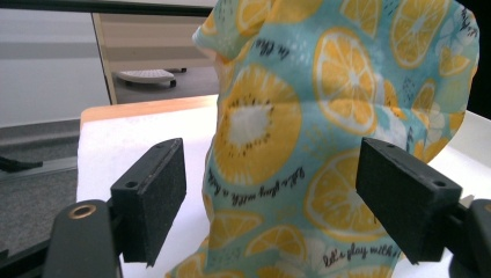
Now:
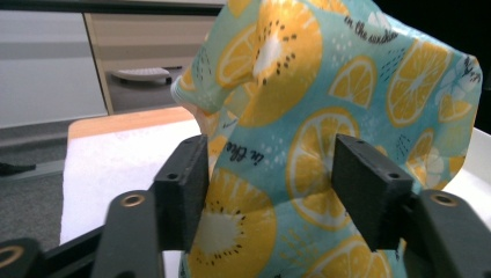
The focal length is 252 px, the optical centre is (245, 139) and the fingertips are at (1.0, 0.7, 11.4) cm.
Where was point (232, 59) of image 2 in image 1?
[251, 1]
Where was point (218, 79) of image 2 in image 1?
[237, 22]
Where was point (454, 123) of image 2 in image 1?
[453, 77]
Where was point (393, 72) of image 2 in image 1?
[395, 7]
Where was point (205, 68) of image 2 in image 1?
[227, 9]
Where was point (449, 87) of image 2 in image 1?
[448, 39]
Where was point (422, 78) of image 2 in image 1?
[422, 21]
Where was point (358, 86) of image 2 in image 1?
[365, 12]
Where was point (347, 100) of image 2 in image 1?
[356, 24]
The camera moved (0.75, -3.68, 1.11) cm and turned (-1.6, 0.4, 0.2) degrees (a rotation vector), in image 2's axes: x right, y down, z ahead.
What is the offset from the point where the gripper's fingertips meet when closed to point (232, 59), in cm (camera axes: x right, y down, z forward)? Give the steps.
Same point in image 1: (251, 1)
Lens distortion: small
With the camera's turn undone = (251, 1) rotated by (1.6, -0.4, -0.2) degrees = (249, -8)
Disparity in y = -8 - 59 = -67 px
Pixels from centre = -8 - 139 = -147 px
Depth = (focal length × move down - pixels from centre × move ahead) / disparity = (252 × (-3.68) - (-147) × 1.11) / (-67) = (-927.36 - (-163.17)) / (-67) = -764.19 / (-67) = 11.4 cm
Right of the camera = (x - centre x) × depth / focal length = (232 - 245) × 11.4 / 252 = -0.6 cm
Down from the camera = (y - centre y) × depth / focal length = (59 - 139) × 11.4 / 252 = -3.6 cm
Offset = (right, down, depth) - fingertips = (-0.6, -3.6, 11.4) - (1.0, 0.7, 11.4) = (-1.6, -4.3, 0.0) cm
Between the fingers? no
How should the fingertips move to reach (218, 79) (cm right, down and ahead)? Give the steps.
Same point in image 1: (237, 22)
Lens distortion: small
With the camera's turn undone = (237, 22) rotated by (1.6, -0.4, -0.2) degrees = (235, 13)
Disparity in y = 13 - 79 = -66 px
Pixels from centre = 13 - 139 = -126 px
Depth = (focal length × move down - pixels from centre × move ahead) / disparity = (252 × (-3.68) - (-126) × 1.11) / (-66) = (-927.36 - (-139.86)) / (-66) = -787.5 / (-66) = 11.9 cm
Right of the camera = (x - centre x) × depth / focal length = (218 - 245) × 11.9 / 252 = -1.3 cm
Down from the camera = (y - centre y) × depth / focal length = (79 - 139) × 11.9 / 252 = -2.8 cm
Offset = (right, down, depth) - fingertips = (-1.3, -2.8, 11.9) - (1.0, 0.7, 11.4) = (-2.3, -3.5, 0.5) cm
Between the fingers? no
